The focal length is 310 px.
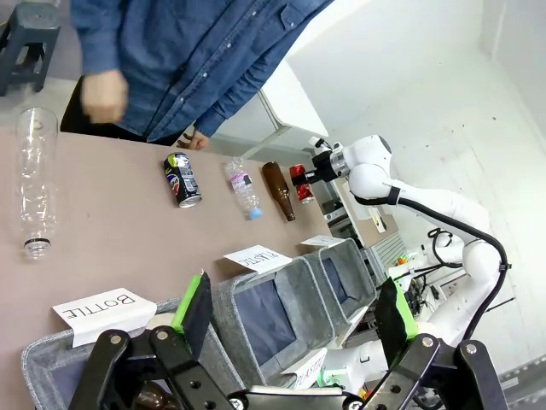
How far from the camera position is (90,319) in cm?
33.2

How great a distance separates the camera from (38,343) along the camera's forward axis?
0.837 feet

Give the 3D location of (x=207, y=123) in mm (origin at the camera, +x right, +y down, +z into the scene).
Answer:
(-174, -228, 789)

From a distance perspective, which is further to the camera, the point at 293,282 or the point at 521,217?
the point at 521,217

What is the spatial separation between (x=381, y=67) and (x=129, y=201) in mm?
2994

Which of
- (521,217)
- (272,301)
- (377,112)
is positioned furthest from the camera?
(377,112)

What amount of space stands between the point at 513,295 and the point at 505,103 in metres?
2.17

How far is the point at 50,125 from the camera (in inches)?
15.88

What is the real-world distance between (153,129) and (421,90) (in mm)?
3518

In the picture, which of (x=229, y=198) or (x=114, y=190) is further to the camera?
(x=229, y=198)

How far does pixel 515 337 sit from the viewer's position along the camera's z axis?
258.2cm

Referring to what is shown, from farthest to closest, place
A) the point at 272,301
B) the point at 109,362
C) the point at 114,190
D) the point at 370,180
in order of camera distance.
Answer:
the point at 370,180
the point at 272,301
the point at 114,190
the point at 109,362

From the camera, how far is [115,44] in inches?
17.85

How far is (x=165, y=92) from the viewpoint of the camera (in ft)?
2.06

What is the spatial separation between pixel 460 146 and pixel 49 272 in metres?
3.72

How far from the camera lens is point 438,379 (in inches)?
3.33

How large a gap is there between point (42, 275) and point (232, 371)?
0.32 m

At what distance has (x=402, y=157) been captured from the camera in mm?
3437

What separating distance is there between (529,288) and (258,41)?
370.3cm

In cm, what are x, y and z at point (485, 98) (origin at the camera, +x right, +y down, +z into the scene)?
(245.1, -128.3, 284.0)

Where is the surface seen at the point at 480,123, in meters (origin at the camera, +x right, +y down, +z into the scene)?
(2.364, -0.981, 2.889)

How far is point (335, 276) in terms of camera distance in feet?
3.34

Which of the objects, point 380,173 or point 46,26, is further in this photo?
point 46,26
